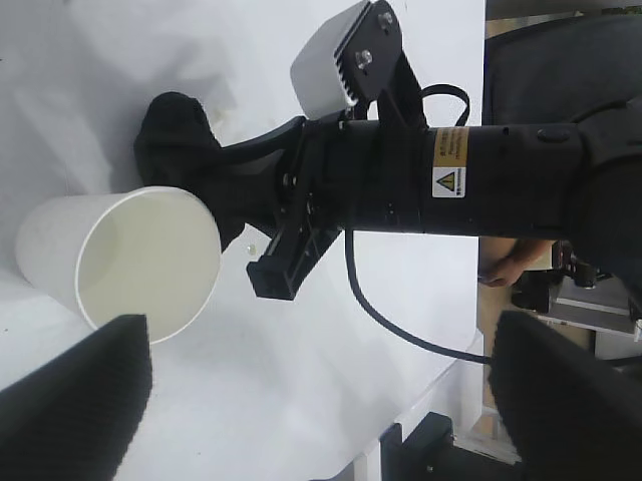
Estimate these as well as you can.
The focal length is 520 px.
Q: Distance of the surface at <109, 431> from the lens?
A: about 9.2 cm
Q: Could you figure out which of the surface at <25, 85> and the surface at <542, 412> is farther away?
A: the surface at <25, 85>
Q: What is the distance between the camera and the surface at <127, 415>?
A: about 9.9 cm
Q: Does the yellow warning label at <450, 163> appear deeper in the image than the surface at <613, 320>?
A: nope
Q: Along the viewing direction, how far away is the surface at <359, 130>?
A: about 23.0 cm
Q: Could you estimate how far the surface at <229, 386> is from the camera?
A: about 38.0 cm
